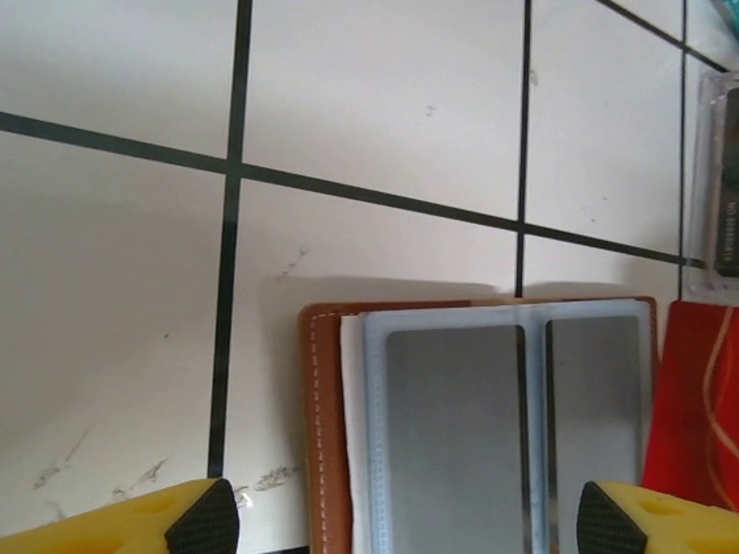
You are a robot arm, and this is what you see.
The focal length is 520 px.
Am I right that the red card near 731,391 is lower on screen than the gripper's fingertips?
no
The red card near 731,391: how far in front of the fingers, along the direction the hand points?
8.1 centimetres
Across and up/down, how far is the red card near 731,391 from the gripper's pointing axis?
right 11.3 centimetres, down 3.1 centimetres
